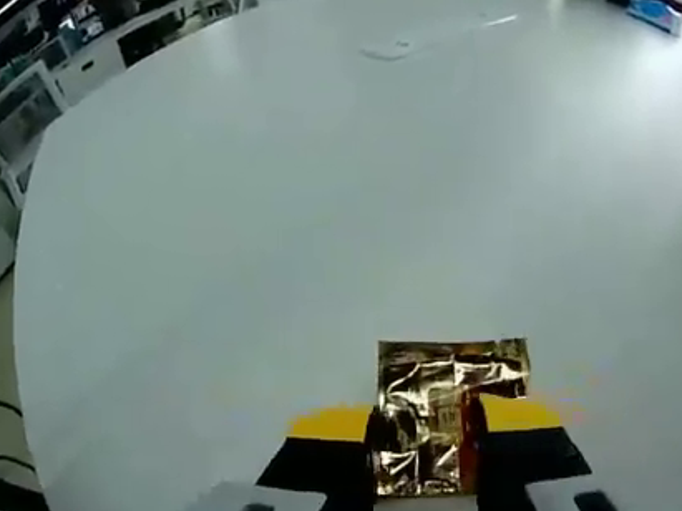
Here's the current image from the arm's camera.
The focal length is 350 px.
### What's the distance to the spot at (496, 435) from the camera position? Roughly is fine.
~3 inches

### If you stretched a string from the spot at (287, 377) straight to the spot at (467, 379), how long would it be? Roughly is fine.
~3 inches

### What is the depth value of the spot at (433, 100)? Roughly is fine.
~10 inches

